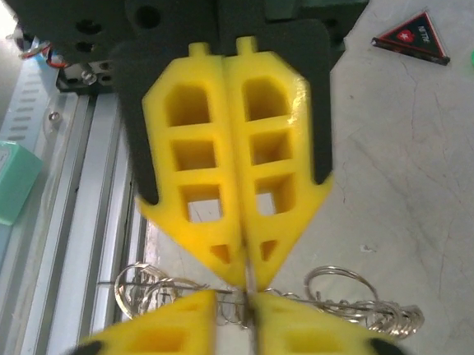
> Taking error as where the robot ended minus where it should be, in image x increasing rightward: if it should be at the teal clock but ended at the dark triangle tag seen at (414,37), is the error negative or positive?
positive
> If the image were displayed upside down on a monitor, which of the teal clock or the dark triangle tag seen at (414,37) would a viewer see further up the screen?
the teal clock
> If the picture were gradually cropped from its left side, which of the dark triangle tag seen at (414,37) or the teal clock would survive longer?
the dark triangle tag
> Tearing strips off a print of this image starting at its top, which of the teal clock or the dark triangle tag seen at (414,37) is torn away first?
the dark triangle tag
